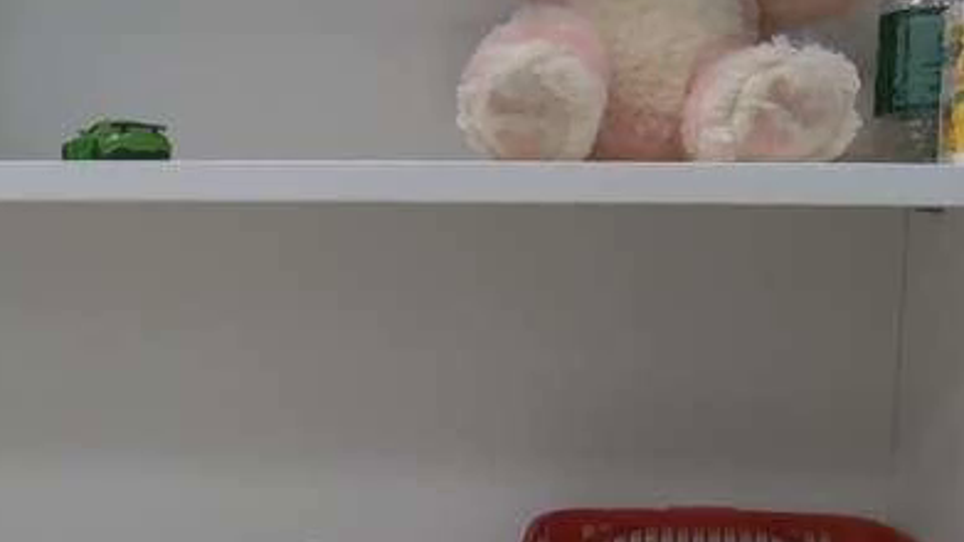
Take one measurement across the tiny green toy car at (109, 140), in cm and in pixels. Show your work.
Real span ≈ 5.3 cm
Opposite edges: (72, 140), (168, 140)
Apparent span = 168 - 72 = 96 px
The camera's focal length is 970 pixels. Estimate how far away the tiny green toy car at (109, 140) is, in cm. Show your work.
Depth = focal length × real span / apparent span = 970 × 5.3 / 96 = 53.6 cm
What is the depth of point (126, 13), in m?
0.671
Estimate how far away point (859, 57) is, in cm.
57.2
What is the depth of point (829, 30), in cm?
56.3
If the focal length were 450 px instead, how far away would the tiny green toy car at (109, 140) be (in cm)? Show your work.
Depth = focal length × real span / apparent span = 450 × 5.3 / 96 = 24.8 cm
